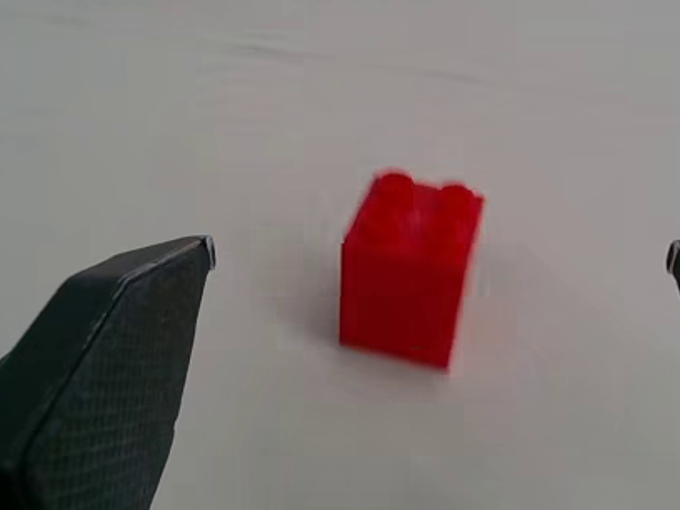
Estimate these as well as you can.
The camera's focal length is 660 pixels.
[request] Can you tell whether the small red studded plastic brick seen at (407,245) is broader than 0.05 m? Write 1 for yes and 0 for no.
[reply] 0
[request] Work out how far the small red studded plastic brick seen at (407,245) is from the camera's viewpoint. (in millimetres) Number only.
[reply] 160
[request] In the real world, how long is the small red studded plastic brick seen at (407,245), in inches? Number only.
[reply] 1.8
